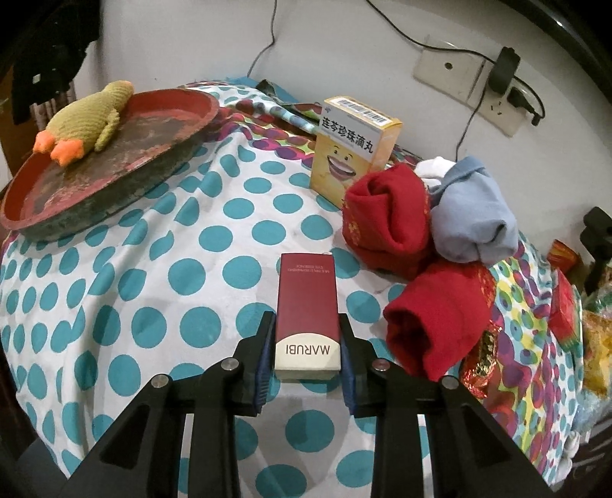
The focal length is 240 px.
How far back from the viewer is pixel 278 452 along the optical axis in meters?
0.089

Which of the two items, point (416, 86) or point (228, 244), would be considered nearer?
point (228, 244)

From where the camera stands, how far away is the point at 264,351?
87 mm

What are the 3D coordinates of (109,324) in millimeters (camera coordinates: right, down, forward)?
(-120, 39, 103)

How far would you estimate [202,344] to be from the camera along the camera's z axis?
4.52 inches

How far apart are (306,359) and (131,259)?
12.7 centimetres

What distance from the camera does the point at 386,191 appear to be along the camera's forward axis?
0.389 feet

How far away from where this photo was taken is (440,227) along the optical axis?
0.127 metres

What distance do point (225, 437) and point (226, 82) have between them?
0.491 meters

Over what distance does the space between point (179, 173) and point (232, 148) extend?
57 millimetres

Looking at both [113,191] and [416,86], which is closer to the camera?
[113,191]

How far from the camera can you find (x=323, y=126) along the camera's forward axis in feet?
0.508

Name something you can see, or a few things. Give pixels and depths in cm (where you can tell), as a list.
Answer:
- yellow medicine box [354, 149]: 15.0 cm
- tray [96, 192]
- wall socket [459, 73]
- grey-blue sock [471, 218]: 10.8 cm
- duck [88, 115]
- dark red box marked MARUBI [308, 299]: 11.0 cm

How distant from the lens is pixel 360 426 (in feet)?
0.336

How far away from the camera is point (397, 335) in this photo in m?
0.124

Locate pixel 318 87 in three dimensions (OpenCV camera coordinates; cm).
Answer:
(2.3, -29.9, 32.7)

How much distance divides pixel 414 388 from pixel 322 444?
0.065m

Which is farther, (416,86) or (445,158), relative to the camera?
(445,158)
